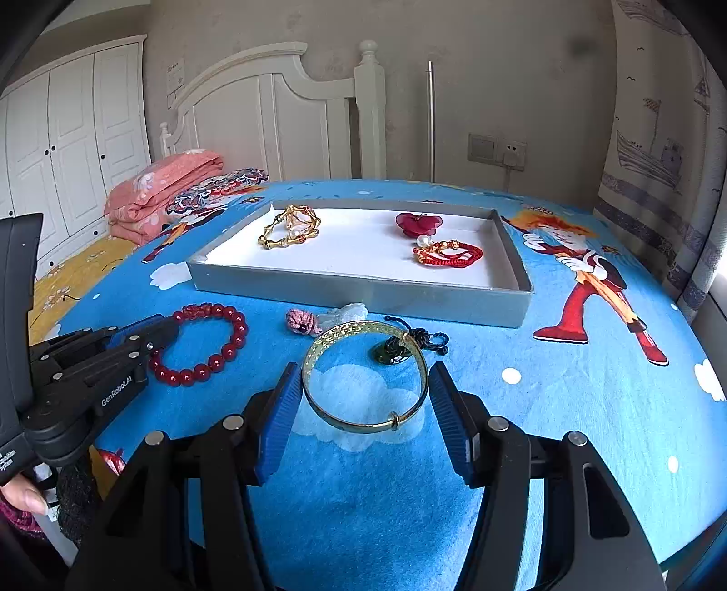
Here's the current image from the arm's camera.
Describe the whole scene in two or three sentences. In a bedroom, a blue cartoon-print sheet is spread out with a grey-rimmed, white-bottomed tray on it holding a few pieces of jewellery. In front of the tray are a red beaded bracelet, some small accessories and a gold-coloured bangle between the jaws of a black gripper, with another black gripper at the left. A white headboard, folded pink bedding, a white wardrobe and a printed curtain are in the background.
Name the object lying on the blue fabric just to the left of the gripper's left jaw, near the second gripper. A dark red beaded bracelet
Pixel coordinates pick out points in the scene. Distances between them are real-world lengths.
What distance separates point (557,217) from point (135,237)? 139.4 cm
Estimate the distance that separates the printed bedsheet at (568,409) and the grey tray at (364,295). 15.3 cm
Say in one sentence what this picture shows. A black gripper is at a gold-coloured bangle above a blue cartoon-print sheet, with a shallow tray and other pieces of jewellery nearby.
